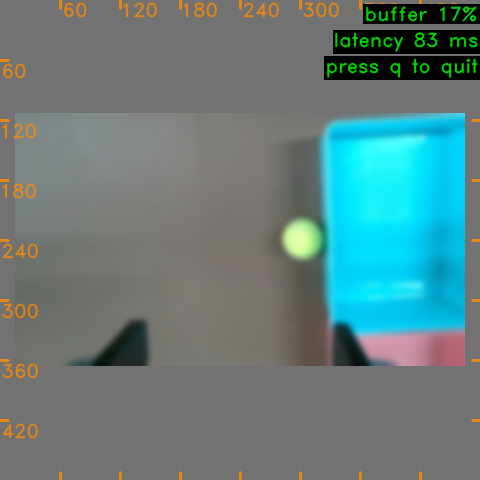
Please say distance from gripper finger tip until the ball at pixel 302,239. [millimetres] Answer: ~354 mm
